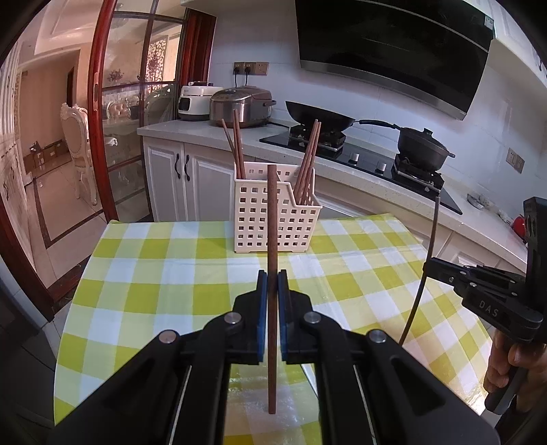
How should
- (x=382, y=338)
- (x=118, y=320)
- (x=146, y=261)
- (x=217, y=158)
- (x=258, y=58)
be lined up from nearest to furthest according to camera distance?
1. (x=382, y=338)
2. (x=118, y=320)
3. (x=146, y=261)
4. (x=217, y=158)
5. (x=258, y=58)

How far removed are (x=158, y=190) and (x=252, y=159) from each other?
0.71 metres

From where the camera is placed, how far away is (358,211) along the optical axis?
656 mm

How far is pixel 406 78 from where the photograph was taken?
2.138 feet

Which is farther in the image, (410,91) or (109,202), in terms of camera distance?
(109,202)

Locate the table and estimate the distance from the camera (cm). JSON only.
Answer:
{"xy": [154, 274], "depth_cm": 30.9}

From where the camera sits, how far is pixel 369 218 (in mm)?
563

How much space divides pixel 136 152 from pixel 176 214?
1.826ft

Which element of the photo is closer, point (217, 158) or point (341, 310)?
point (341, 310)

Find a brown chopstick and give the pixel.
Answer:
(272, 240)

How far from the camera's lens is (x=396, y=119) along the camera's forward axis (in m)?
0.87

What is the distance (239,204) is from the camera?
321 millimetres

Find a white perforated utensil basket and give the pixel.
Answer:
(277, 219)

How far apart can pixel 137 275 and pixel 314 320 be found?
33.6cm

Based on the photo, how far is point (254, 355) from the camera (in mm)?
67

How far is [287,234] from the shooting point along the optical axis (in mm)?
373

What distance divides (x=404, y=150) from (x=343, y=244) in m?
0.55

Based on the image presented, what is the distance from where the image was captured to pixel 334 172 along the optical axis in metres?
0.60

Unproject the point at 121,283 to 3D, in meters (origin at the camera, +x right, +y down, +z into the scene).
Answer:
(-0.253, 0.097, 0.277)

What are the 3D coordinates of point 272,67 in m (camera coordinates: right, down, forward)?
(-0.002, -0.957, 1.017)
